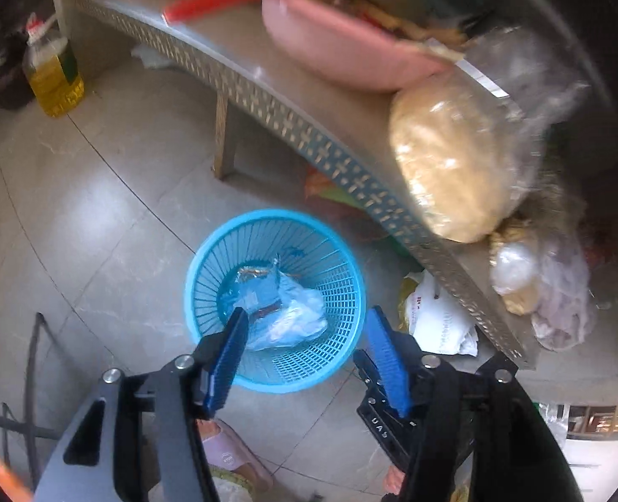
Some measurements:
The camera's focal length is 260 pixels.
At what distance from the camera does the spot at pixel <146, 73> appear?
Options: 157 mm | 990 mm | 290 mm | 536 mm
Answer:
536 mm
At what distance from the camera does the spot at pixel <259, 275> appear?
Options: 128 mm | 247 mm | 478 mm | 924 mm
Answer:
478 mm
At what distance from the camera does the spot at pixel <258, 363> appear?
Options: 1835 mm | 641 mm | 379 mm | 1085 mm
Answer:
379 mm
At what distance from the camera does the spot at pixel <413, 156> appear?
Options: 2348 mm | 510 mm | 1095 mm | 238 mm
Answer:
238 mm
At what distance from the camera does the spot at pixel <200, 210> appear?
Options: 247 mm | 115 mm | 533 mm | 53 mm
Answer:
533 mm
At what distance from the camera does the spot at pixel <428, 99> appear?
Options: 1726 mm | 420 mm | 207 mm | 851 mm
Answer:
207 mm
